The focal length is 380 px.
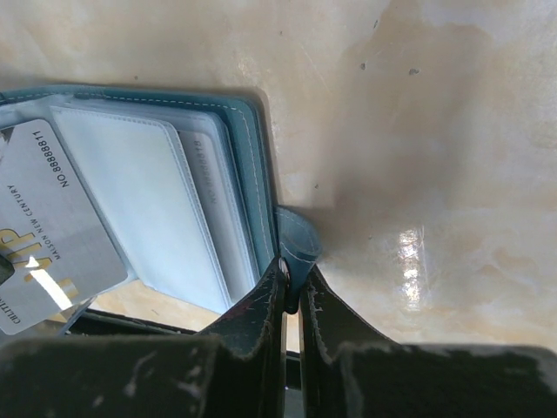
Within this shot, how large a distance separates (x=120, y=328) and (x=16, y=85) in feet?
0.593

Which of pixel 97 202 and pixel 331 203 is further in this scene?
pixel 97 202

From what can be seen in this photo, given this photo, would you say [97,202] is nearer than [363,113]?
No

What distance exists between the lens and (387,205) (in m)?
0.120

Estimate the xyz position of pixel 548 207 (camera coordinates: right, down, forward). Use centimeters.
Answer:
(7.5, 0.0, 9.8)

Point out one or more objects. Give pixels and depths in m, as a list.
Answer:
- silver credit card [41,218]: 0.159 m

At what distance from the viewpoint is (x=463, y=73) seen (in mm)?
87

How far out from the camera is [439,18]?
0.272 feet

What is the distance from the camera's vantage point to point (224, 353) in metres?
0.037

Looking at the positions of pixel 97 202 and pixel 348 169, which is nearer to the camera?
pixel 348 169

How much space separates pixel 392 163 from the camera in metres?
0.110

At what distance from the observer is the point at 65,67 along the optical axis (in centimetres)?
13.9

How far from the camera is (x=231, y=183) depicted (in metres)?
0.125

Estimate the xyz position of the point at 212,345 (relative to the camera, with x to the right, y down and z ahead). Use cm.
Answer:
(-0.6, 1.2, 3.4)

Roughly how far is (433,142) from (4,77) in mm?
164

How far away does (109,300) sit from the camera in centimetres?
25.1

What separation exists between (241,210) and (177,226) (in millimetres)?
30

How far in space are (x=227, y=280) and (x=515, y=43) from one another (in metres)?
0.126
